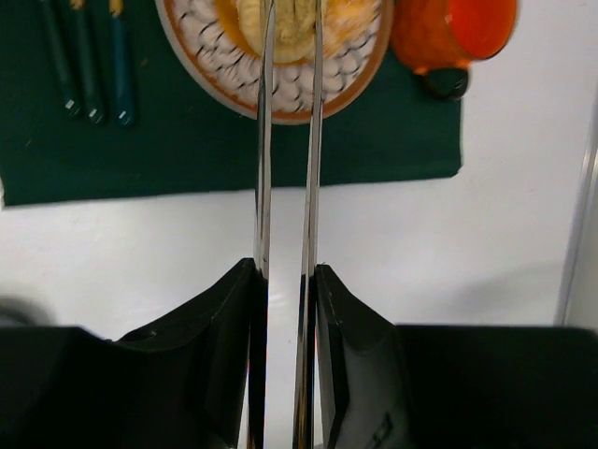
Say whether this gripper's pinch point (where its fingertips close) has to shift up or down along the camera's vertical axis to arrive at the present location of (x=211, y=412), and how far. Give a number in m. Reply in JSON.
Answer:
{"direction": "down", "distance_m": 0.021}

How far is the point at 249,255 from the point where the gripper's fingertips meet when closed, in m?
0.233

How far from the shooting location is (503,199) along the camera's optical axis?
1.666 ft

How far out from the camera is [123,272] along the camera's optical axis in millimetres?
333

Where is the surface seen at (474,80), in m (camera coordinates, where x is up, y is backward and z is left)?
(0.178, -0.441, -0.213)

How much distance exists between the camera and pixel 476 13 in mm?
348

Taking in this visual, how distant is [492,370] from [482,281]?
55.9 centimetres

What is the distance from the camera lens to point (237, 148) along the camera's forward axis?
34.0cm

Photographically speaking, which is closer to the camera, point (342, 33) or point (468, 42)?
point (342, 33)

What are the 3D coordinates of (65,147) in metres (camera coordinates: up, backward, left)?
(0.063, -0.286, 0.184)

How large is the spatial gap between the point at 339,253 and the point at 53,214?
279 millimetres

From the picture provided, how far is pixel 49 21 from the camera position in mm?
260

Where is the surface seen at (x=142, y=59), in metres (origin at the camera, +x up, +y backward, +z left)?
(0.136, -0.294, 0.127)

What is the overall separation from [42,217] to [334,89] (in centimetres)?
27.6

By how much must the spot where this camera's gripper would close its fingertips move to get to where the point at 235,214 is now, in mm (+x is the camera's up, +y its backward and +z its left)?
(30, -213, 56)

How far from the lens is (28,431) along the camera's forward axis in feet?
0.098

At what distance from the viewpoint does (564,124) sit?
1.726 ft

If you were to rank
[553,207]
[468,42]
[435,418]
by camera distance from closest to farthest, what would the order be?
[435,418]
[468,42]
[553,207]

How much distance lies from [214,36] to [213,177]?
11.8 centimetres

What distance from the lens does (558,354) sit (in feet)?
0.105

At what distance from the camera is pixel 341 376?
48mm

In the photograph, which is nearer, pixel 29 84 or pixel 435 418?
pixel 435 418

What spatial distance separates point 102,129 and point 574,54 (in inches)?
23.54

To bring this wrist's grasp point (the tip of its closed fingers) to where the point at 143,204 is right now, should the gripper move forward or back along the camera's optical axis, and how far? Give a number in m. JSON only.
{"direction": "forward", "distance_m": 0.177}

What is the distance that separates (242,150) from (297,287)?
0.532ft

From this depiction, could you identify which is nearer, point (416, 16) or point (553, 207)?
point (416, 16)

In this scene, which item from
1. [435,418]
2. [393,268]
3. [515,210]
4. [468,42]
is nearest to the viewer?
[435,418]
